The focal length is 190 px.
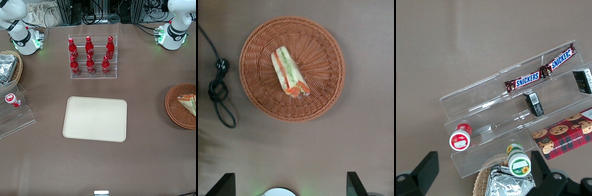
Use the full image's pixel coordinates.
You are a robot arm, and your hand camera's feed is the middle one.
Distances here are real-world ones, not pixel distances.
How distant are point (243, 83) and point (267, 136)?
0.204m

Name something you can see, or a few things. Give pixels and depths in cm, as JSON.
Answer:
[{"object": "round reddish-brown basket", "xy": [322, 51], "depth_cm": 55.6}, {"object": "sandwich", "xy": [289, 71], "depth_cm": 49.9}]

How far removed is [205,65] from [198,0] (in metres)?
0.185

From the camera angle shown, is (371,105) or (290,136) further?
(290,136)

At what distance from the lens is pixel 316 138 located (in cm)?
64.2

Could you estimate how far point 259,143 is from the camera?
2.243 feet

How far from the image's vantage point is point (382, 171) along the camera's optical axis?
2.078 ft

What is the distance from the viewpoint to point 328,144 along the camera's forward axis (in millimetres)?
640

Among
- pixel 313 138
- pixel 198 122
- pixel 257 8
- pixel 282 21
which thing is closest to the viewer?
pixel 282 21

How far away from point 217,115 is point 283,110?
24.2 centimetres

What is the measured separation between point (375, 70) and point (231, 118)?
1.606 ft

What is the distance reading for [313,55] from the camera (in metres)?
0.563

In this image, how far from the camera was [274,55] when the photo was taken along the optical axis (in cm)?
56.0

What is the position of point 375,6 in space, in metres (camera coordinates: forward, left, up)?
(0.503, -0.217, 0.250)

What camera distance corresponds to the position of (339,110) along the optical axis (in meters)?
0.601

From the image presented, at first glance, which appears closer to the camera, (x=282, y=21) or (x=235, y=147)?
(x=282, y=21)

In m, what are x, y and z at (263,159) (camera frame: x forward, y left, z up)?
(0.698, 0.111, -0.218)

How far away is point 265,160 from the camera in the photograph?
698 millimetres
